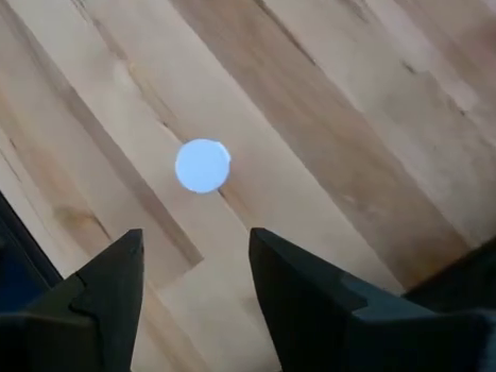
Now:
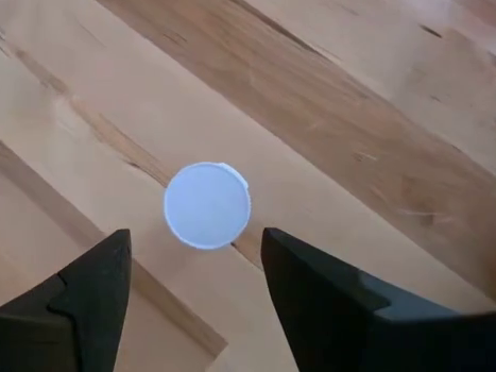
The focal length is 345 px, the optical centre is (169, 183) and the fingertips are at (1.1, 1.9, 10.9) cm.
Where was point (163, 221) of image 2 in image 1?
[174, 171]
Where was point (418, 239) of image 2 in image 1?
[353, 220]
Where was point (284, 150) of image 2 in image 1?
[273, 135]
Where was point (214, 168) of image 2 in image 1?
[211, 145]
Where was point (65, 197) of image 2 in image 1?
[113, 138]
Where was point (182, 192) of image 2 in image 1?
[186, 156]
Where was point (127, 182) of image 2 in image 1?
[158, 136]
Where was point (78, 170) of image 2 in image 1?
[124, 120]
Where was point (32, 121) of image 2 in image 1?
[97, 76]
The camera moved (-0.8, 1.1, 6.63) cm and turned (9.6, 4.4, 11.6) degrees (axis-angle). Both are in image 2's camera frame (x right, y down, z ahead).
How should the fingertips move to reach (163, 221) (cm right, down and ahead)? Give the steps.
In image 1: (174, 171)
Lens distortion: small, but the parallax is too slight for a reliable depth
Estimated depth ~ 16.8 cm
Right of the camera = (x - centre x) * depth / focal length = (163 - 169) * 16.8 / 345 = -0.3 cm
Down from the camera = (y - centre y) * depth / focal length = (221 - 183) * 16.8 / 345 = 1.9 cm
Offset = (right, down, depth) - fingertips = (-0.3, 1.9, 16.8) - (1.1, 1.9, 10.9) = (-1.4, 0.0, 5.9) cm
Is that point where the fingertips would close? no
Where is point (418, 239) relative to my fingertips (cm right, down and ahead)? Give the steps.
In image 1: (353, 220)
Lens distortion: small
Without the rotation = (353, 220) rotated by (-9.6, -4.4, -11.6) degrees = (333, 242)
Disparity in x = 333 - 418 = -85 px
Pixels from centre = 333 - 169 = 164 px
Depth = (focal length * move right - pixels from centre * move ahead) / disparity = (345 * (-0.8) - 164 * 6.63) / (-85) = (-276 - 1087.32) / (-85) = -1363.32 / (-85) = 16.0 cm
Right of the camera ~ 11.7 cm
Down from the camera ~ 2.7 cm
Offset = (right, down, depth) - fingertips = (11.7, 2.7, 16.0) - (1.1, 1.9, 10.9) = (10.6, 0.8, 5.1) cm
Is that point where the fingertips would close? no
